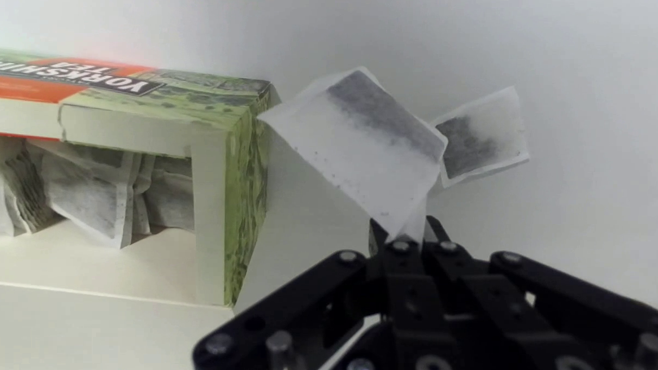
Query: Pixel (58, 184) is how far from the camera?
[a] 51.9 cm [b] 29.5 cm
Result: b
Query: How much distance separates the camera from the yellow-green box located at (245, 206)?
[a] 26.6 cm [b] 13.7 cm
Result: a
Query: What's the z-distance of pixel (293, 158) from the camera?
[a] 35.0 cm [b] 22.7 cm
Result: a
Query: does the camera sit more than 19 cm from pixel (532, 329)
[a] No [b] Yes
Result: a
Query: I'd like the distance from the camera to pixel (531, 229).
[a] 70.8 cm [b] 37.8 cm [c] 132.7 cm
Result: b
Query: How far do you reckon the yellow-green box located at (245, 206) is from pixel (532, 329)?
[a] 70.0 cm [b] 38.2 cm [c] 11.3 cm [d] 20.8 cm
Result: d
